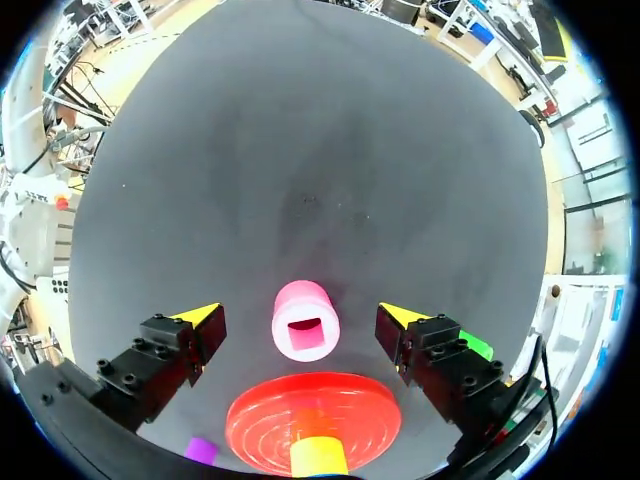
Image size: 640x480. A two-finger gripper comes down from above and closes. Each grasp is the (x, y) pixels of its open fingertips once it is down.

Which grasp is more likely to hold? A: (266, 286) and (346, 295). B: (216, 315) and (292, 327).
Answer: A

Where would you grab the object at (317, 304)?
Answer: [[259, 317], [347, 310]]

